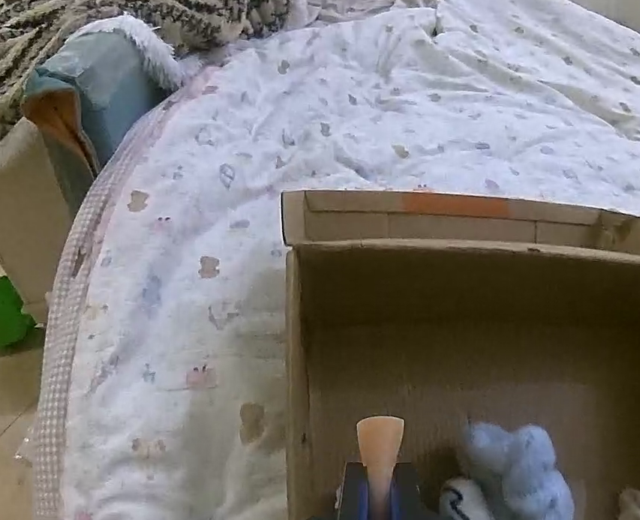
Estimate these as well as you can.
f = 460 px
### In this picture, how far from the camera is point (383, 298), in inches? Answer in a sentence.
In this image, the depth of point (383, 298) is roughly 10.8 in.

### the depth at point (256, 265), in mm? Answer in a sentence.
Point (256, 265) sits 420 mm from the camera.

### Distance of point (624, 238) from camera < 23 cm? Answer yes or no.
no

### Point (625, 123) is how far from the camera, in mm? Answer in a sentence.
From the lens, point (625, 123) is about 719 mm away.

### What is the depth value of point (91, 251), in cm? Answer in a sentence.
The camera is separated from point (91, 251) by 40.1 cm.

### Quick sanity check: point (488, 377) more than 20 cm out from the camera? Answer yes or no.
yes

